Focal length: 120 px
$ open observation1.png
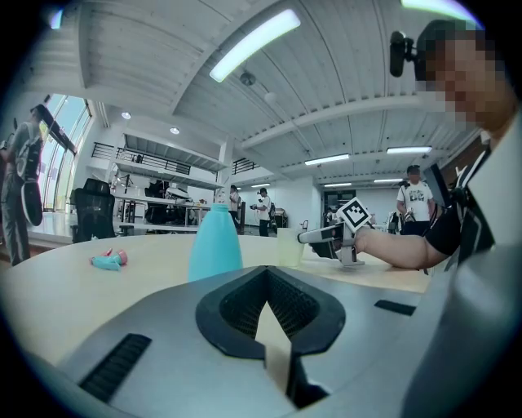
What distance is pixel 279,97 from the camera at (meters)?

About 1.68 metres

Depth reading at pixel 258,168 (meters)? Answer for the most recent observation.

About 5.03 metres

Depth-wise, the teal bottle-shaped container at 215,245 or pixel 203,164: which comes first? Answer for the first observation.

The teal bottle-shaped container at 215,245

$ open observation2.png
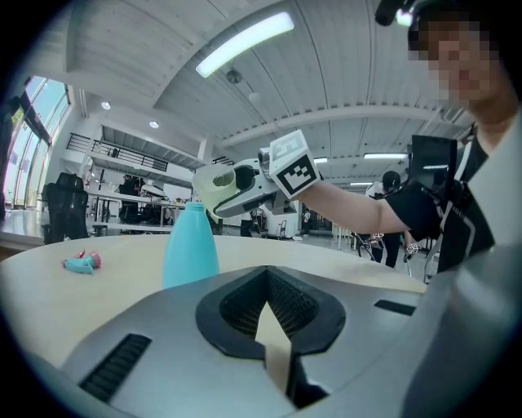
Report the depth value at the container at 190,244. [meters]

About 0.12 metres

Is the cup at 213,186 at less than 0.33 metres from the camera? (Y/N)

Y

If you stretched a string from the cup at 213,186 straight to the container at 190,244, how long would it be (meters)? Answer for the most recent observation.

About 0.13 metres

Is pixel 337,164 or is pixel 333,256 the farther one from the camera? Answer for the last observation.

Pixel 337,164

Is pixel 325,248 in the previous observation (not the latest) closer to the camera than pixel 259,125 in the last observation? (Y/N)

Y

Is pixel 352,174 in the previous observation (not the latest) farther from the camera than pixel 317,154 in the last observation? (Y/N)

Y

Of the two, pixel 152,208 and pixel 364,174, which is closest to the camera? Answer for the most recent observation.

Pixel 152,208

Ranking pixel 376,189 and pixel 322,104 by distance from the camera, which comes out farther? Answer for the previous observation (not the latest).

Pixel 376,189

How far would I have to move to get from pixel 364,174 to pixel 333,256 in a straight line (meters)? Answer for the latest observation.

About 5.50 metres

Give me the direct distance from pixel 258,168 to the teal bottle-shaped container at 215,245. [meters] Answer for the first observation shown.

About 5.17 metres

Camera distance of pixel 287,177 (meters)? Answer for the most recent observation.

About 0.17 metres

